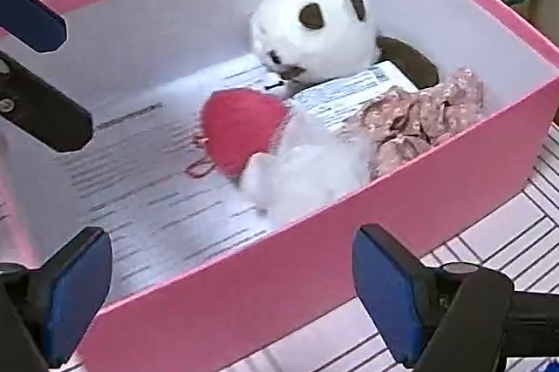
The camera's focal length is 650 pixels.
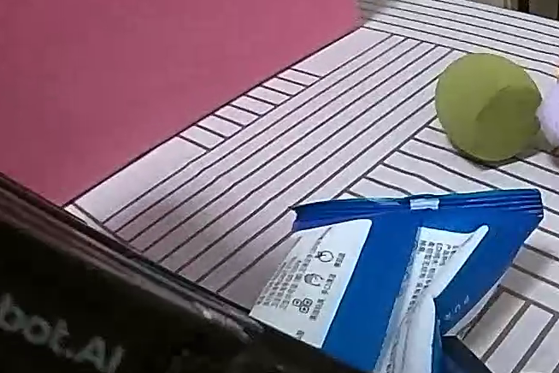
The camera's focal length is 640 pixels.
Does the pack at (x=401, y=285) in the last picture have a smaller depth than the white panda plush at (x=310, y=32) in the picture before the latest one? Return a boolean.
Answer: true
